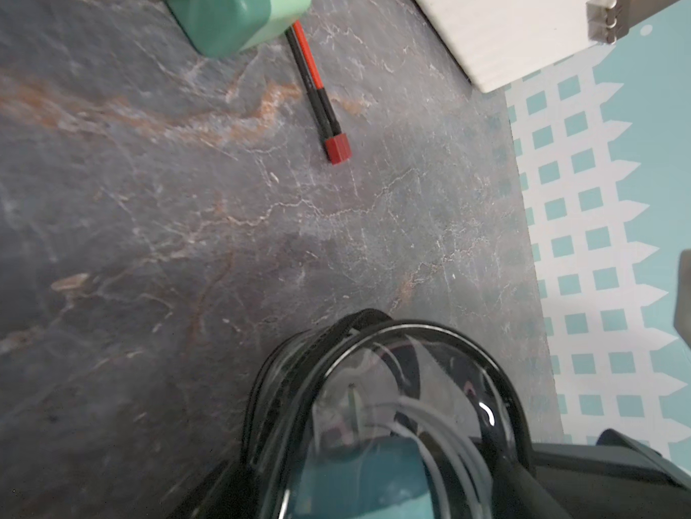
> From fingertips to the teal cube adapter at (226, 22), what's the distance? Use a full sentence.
The distance from the fingertips to the teal cube adapter at (226, 22) is 133 mm.
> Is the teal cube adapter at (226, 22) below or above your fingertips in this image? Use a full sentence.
The teal cube adapter at (226, 22) appears above the fingertips in the image.
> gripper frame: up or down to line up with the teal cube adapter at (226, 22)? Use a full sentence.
To aim directly at the teal cube adapter at (226, 22), the end effector must shift, in its own frame, up.
